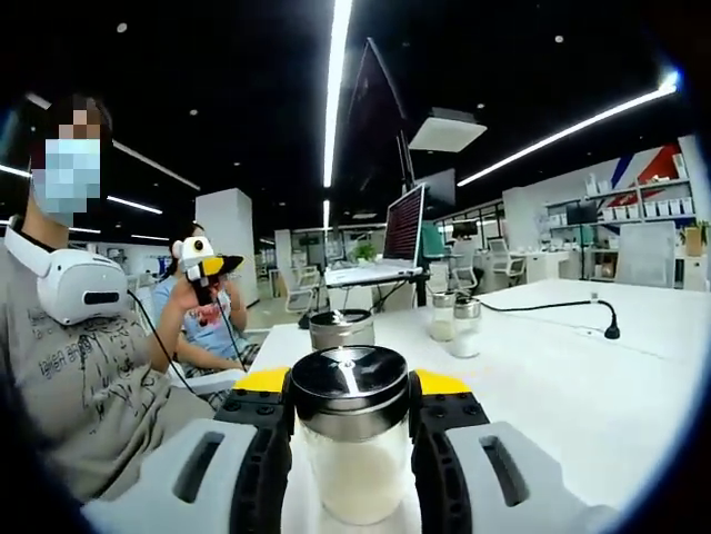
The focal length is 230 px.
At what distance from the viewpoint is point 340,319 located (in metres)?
0.184

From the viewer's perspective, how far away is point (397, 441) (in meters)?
0.080

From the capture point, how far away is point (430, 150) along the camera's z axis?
10.949 feet

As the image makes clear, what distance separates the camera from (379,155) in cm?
70.8

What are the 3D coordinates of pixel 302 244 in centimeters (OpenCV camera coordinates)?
(-122.4, -50.4, 554.1)

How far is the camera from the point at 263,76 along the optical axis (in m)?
1.731

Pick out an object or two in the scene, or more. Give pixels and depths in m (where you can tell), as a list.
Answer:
- broad white table (578,377)
- squat round metal tin (341,328): 0.174 m
- open laptop (391,247): 0.847 m
- thin black cable (553,305)
- seasoning bottle (349,445): 0.074 m

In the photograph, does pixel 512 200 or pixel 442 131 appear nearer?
pixel 442 131

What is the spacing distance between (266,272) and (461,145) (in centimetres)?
491.1

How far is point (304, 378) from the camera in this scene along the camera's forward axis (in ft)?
0.288

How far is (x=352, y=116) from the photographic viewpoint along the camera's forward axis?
85.2 cm

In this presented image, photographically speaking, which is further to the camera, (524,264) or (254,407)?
(524,264)

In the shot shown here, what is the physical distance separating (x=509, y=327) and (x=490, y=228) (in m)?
5.603

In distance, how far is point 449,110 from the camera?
7.901 ft

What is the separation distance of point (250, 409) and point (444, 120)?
10.650 ft

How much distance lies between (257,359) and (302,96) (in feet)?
9.419

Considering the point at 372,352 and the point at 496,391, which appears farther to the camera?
the point at 496,391

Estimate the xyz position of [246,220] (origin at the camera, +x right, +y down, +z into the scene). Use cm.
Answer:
(-223.7, -92.2, 445.1)
